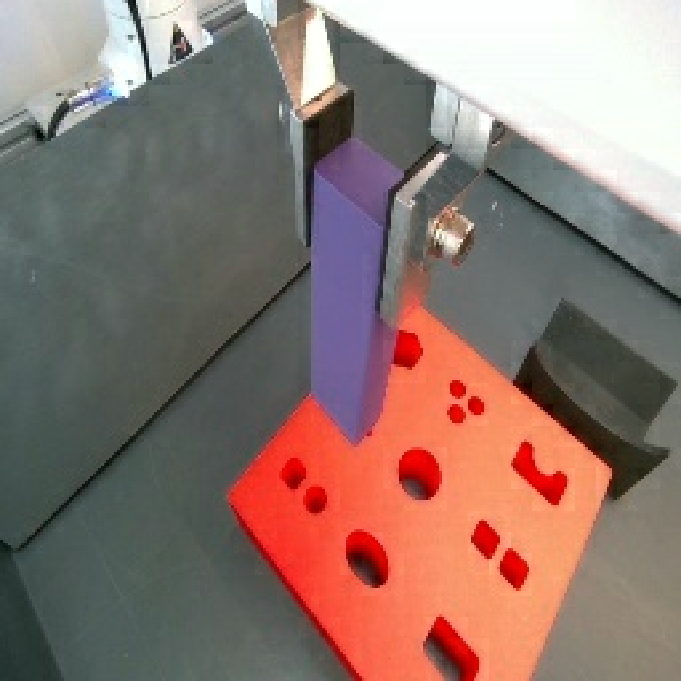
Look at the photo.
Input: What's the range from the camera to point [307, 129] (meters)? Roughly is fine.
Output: It's about 0.13 meters away.
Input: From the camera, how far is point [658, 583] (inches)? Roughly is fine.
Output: Roughly 14 inches from the viewpoint.
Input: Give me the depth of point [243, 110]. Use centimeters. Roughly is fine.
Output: It's 45 centimeters away.
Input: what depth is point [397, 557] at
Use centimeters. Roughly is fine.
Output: That's 31 centimeters.
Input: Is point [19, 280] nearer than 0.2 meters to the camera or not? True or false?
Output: false
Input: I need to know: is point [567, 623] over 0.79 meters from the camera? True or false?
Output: false
